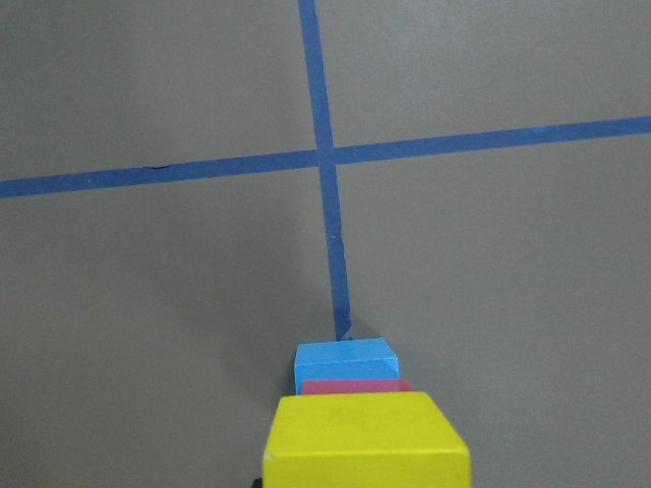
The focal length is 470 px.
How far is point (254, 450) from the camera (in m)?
0.27
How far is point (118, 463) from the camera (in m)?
0.27
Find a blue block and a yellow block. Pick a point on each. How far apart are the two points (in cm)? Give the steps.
Blue block: pixel (360, 358), depth ≈ 22.9 cm
Yellow block: pixel (358, 439), depth ≈ 13.4 cm
Gap in the image plane ≈ 0.8 cm
Depth gap = 22.9 − 13.4 = 9.5 cm
Total distance = √(gap in the image plane² + depth gap²) = √(0.8² + 9.5²) = 9.5 cm
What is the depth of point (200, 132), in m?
0.27
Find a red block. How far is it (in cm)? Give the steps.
Pixel: (312, 386)
Edges: (302, 387), (409, 386)
Size in the image = √((409 − 302)² + (387 − 386)²) = 107 px
Real size ≈ 5.0 cm
Distance = focal length × real size / size in the image = 470 × 5.0 / 107 = 22.0 cm
